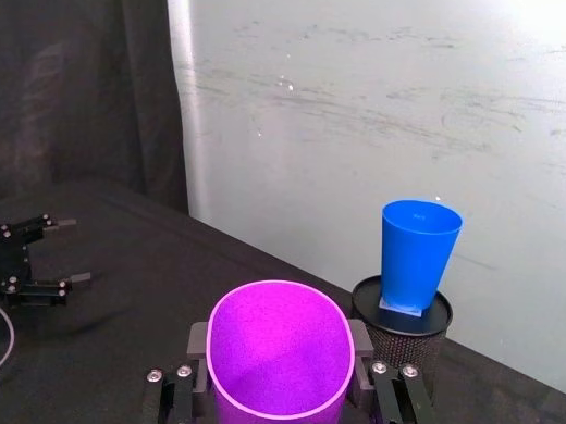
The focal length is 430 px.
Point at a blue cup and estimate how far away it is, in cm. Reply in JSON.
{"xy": [407, 249], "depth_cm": 33.9}
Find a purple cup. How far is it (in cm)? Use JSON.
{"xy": [280, 341], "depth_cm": 17.1}
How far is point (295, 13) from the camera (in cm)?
78.8
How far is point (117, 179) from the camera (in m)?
0.964
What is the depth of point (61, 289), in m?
0.403
